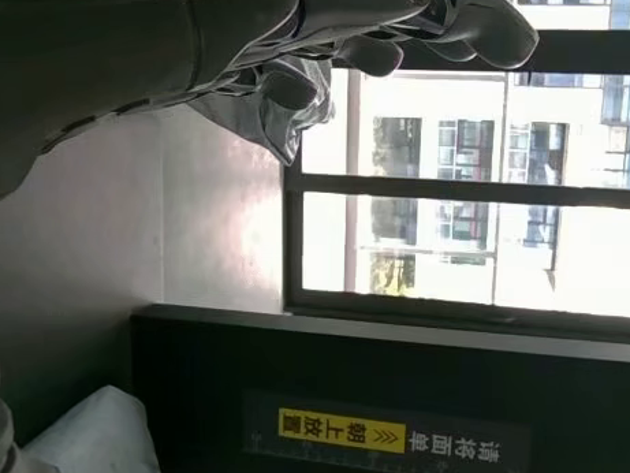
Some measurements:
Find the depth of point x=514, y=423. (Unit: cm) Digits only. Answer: 35.0
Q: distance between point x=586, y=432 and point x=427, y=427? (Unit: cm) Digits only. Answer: 9.7
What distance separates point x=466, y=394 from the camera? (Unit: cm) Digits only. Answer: 35.8
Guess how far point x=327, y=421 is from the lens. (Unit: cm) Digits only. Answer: 38.8
